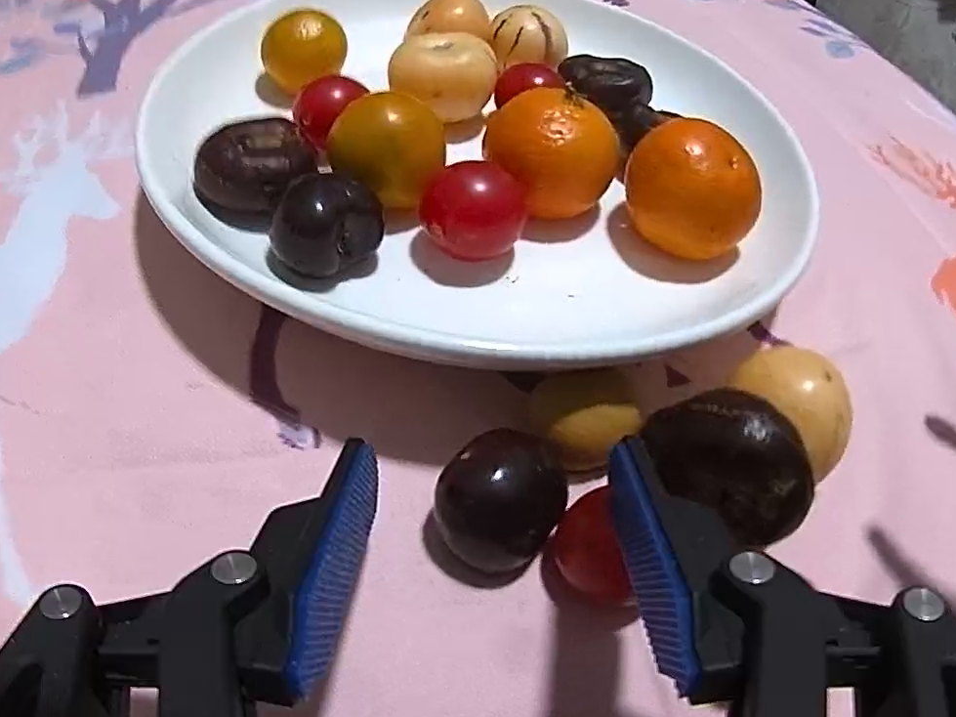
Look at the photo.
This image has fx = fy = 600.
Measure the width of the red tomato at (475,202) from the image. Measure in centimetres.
Approximately 3.0 centimetres.

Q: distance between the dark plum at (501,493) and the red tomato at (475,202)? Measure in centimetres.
8.3 centimetres or so.

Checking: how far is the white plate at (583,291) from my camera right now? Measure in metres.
About 0.185 metres from the camera.

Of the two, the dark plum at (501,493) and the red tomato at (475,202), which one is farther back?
The red tomato, by depth.

